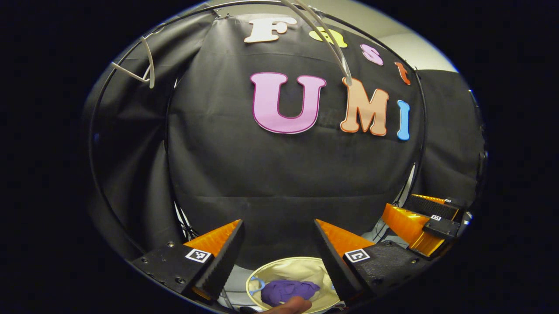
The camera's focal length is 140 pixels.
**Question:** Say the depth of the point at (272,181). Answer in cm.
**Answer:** 55.0

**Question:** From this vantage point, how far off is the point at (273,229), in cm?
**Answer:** 60.7

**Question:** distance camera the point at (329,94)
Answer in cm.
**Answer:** 48.5

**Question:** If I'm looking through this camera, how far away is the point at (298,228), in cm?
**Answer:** 63.5

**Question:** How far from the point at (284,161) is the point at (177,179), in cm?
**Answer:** 46.0

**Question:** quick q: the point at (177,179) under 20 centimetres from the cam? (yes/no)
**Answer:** No.

